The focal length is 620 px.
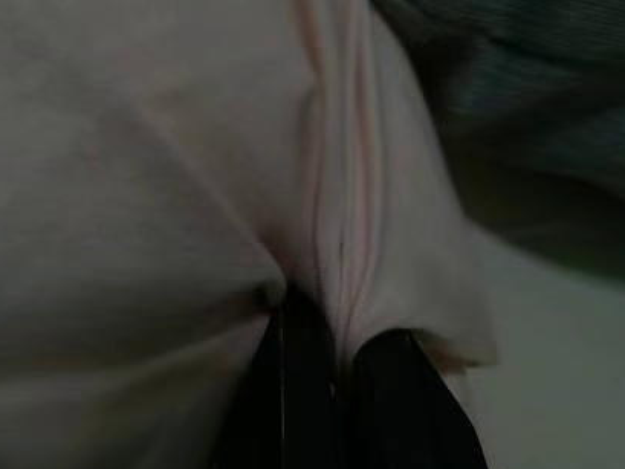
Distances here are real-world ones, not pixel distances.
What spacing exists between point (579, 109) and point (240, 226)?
0.068m

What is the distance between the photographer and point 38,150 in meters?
0.078

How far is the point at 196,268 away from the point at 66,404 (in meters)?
0.025

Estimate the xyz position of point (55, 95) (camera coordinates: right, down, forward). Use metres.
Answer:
(-0.034, -0.018, 0.080)

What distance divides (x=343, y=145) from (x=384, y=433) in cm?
4.6

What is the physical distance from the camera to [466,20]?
112 mm

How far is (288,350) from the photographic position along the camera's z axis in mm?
82

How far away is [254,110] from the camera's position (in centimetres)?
9.5

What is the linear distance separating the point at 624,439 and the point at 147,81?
0.121m

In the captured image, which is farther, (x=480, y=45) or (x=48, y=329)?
(x=480, y=45)

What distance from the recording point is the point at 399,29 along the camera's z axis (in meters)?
0.116

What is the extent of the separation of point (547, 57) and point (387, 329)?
59 millimetres

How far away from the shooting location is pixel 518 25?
110 mm

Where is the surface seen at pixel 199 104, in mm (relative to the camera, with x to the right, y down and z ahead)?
(-17, -19, 90)

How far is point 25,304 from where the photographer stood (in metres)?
0.078

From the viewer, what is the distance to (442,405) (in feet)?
0.255

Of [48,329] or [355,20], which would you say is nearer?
[48,329]

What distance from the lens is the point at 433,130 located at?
0.118m

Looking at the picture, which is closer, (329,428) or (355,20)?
(329,428)

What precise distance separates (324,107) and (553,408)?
85mm

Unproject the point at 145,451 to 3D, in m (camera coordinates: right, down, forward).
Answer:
(-0.022, 0.029, 0.083)
